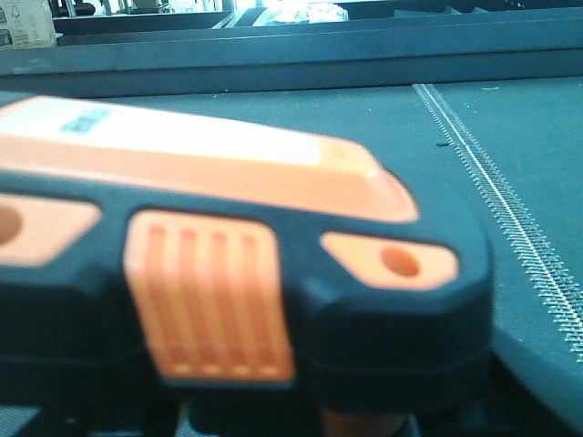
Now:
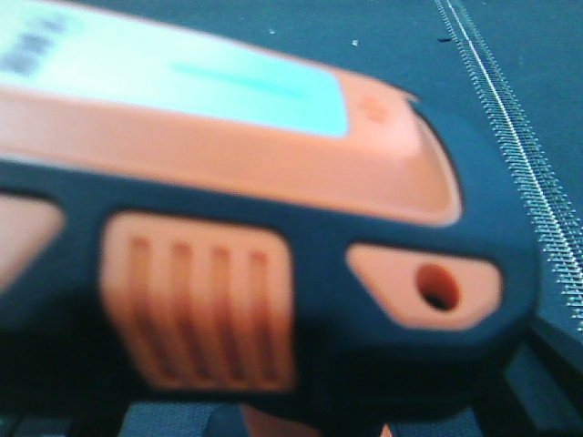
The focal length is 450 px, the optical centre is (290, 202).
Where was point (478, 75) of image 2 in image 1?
[479, 176]
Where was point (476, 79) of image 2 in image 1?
[478, 180]
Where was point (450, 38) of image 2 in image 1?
[448, 143]
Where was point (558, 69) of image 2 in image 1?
[555, 170]
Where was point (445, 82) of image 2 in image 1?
[448, 183]
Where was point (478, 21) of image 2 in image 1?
[472, 128]
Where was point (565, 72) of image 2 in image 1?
[561, 173]
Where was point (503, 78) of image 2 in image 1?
[503, 179]
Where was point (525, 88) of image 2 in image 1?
[525, 188]
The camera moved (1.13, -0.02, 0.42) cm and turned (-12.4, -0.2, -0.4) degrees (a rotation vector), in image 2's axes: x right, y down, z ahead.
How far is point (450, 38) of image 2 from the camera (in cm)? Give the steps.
Same point in image 1: (448, 143)
Lens distortion: small
With the camera's turn undone = (448, 143) rotated by (12.4, 0.2, 0.4) degrees = (459, 40)
Disparity in x = 459 - 450 = 9 px, too small to triangulate
Estimated depth ~ 46.1 cm
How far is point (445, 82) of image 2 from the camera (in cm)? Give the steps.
Same point in image 1: (448, 183)
Lens distortion: small
With the camera's turn undone = (448, 183) rotated by (12.4, 0.2, 0.4) degrees = (456, 84)
Disparity in x = 456 - 445 = 11 px
Pixels from centre = 456 - 290 = 166 px
Depth = (focal length * move right - pixels from centre * move ahead) / disparity = (450 * 1.13 - 166 * 0.42) / 11 = (508.5 - 69.72) / 11 = 438.78 / 11 = 39.9 cm
